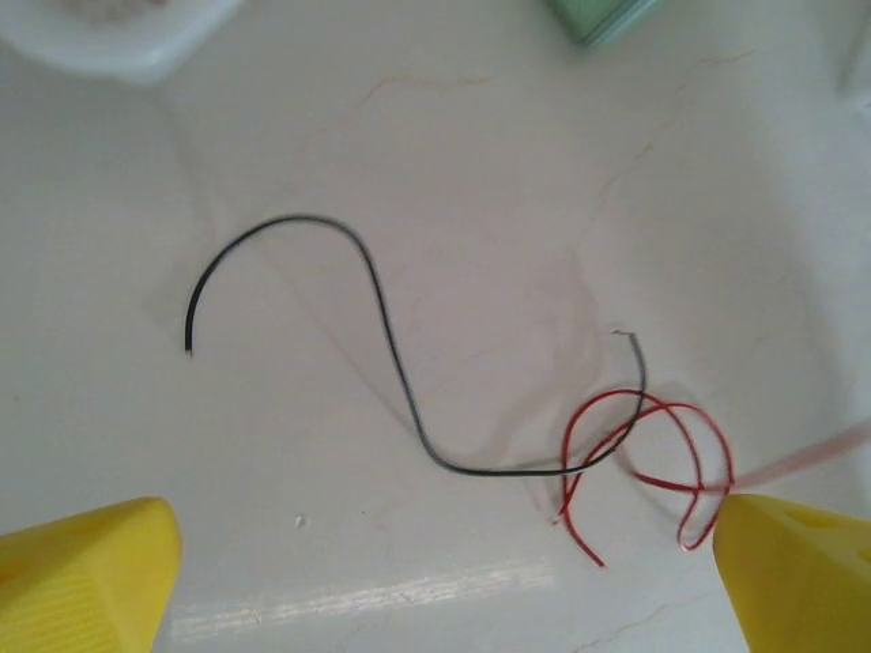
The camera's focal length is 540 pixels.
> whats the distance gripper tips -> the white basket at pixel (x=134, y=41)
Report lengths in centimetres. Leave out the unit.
24.8
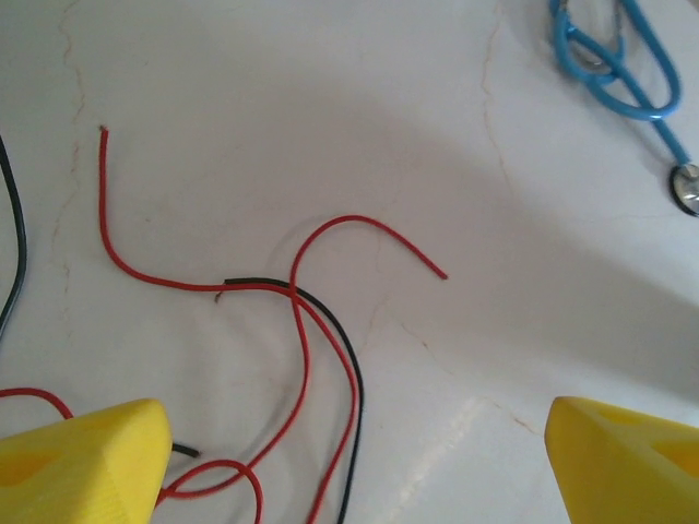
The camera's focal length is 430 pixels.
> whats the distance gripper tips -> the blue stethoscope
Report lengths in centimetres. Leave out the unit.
37.1
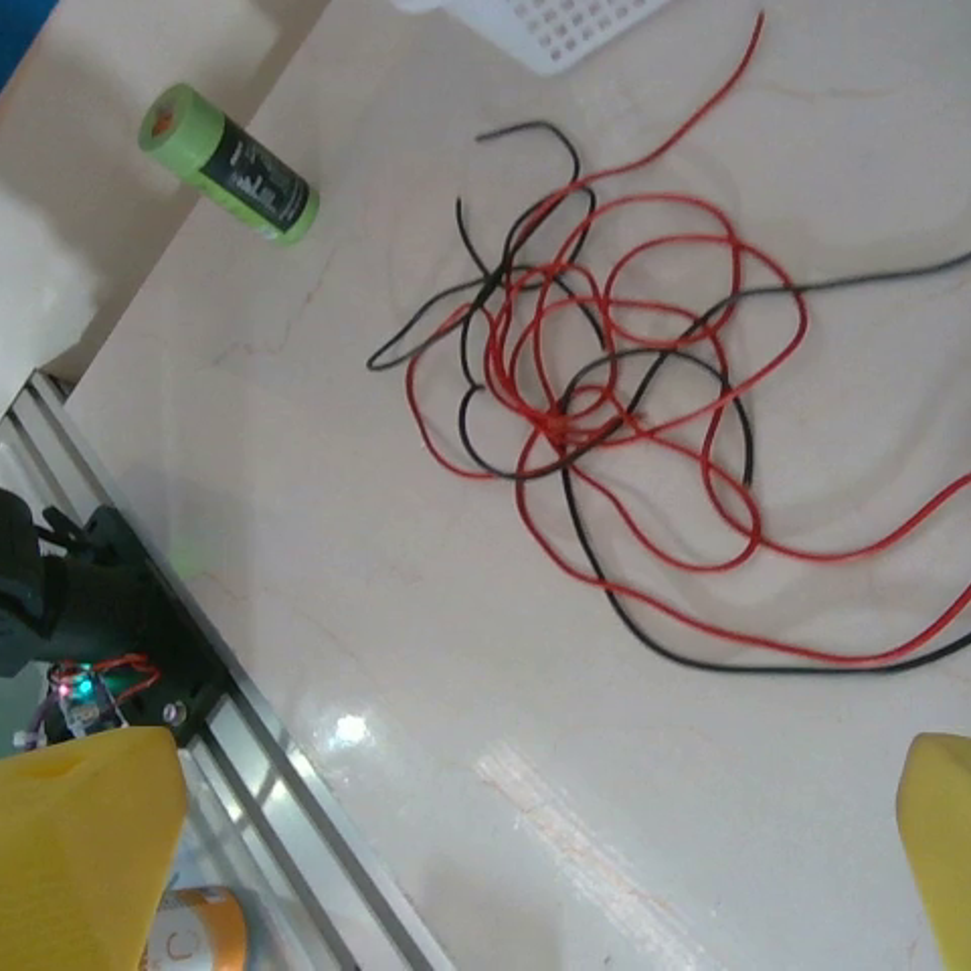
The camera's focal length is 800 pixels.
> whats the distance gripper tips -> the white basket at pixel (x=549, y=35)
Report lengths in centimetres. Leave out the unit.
43.1
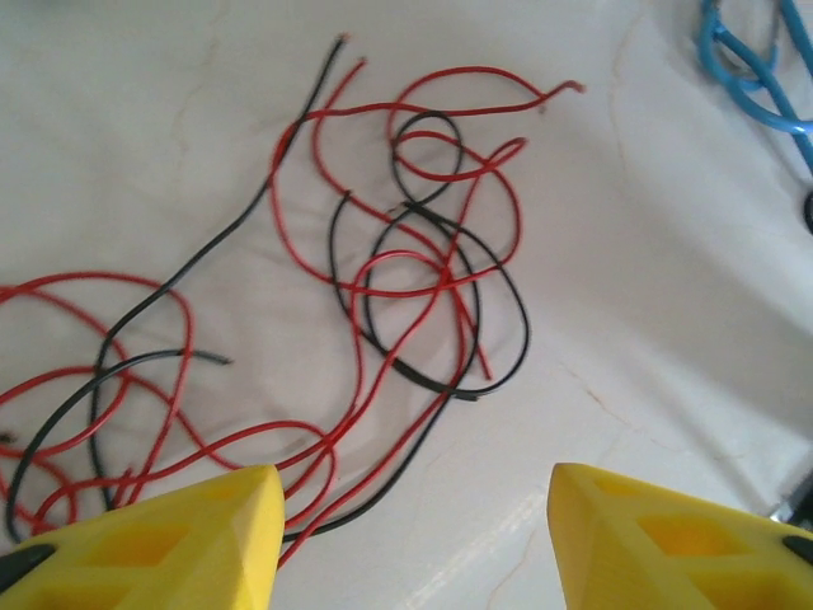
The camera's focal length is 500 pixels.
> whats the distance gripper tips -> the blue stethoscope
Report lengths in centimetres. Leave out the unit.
40.7
